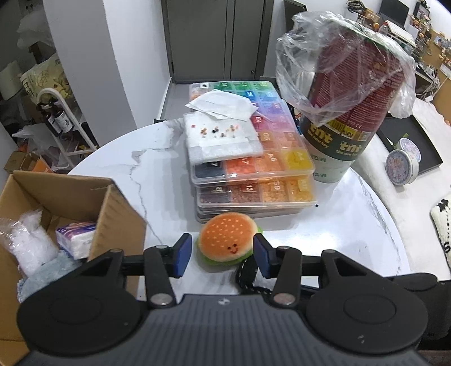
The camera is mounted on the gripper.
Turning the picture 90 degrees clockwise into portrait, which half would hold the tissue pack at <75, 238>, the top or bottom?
top

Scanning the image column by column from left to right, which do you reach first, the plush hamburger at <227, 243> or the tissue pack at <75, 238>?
the tissue pack

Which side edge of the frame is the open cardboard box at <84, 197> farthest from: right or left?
right

